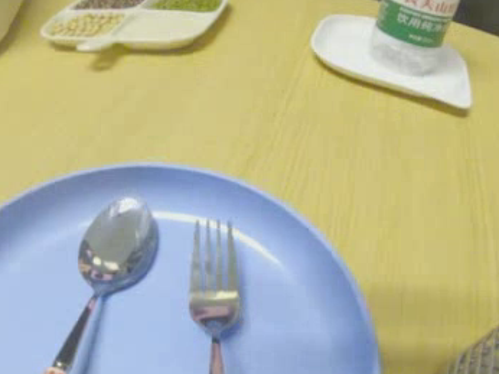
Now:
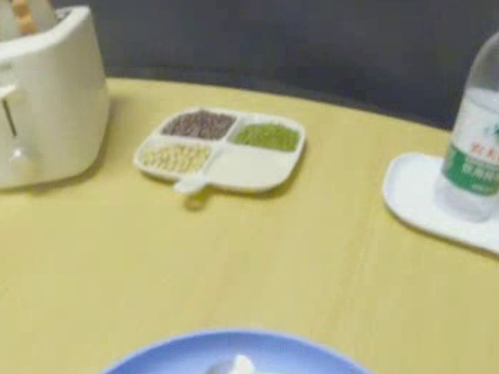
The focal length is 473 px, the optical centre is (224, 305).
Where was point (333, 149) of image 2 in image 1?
[260, 13]
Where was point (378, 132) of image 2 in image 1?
[311, 0]
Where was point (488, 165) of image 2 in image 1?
[425, 15]
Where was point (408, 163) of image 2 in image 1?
[341, 22]
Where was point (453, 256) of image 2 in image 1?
[390, 105]
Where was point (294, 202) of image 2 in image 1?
[212, 56]
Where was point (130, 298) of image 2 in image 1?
[25, 156]
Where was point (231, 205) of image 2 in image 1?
[142, 62]
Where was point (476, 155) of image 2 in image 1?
[411, 5]
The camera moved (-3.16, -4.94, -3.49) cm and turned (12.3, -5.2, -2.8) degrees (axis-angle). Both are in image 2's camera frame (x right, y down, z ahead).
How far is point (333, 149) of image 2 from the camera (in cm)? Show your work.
Match in image 1: (260, 13)
Lens distortion: too large to triangulate
Depth by eye ~ 47.9 cm
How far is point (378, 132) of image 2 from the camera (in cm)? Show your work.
Match in image 1: (311, 0)
Lens distortion: too large to triangulate
Depth by eye ~ 50.6 cm
